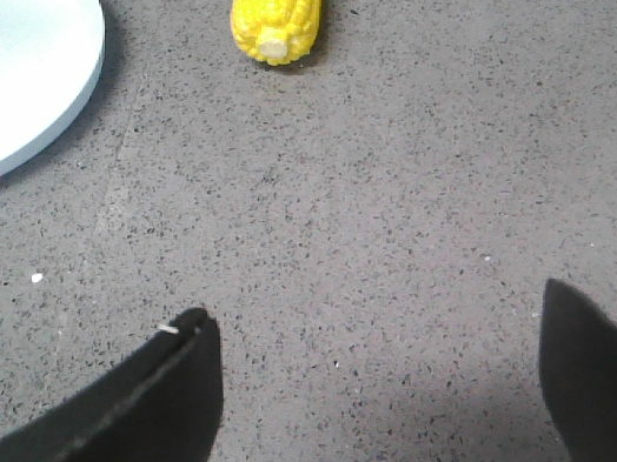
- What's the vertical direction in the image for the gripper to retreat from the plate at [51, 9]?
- down
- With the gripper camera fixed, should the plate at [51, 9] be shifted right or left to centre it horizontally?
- right
